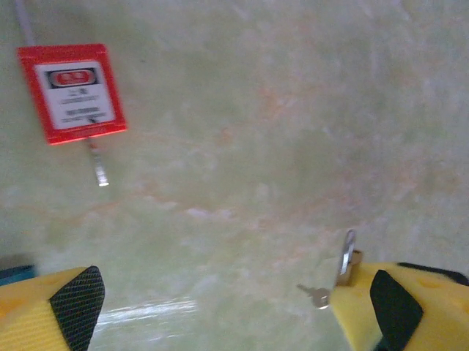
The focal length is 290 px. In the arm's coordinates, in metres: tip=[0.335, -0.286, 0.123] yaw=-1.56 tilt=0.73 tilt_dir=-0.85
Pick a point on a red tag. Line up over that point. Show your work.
Red tag: at (69, 77)
Going straight down, the gripper lands at: (145, 212)
Offset right in the image ≈ -0.043 m
Offset up in the image ≈ 0.074 m
Image right, in the arm's axes = (cos(yaw), sin(yaw)) = (cos(-1.56), sin(-1.56)) = (0.011, -1.000)
Image up, in the arm's axes = (-sin(yaw), cos(yaw)) = (1.000, 0.011)
Move = offset right × image right + offset up × image up = -0.043 × (0.011, -1.000) + 0.074 × (1.000, 0.011) = (0.074, 0.044) m
Goal = tip + move = (0.335, -0.286) + (0.074, 0.044) = (0.409, -0.242) m
Distance to move = √(0.074² + 0.044²) = 0.086 m
Lined up to begin with (within 0.02 m)? 0.086 ≥ 0.02, so no
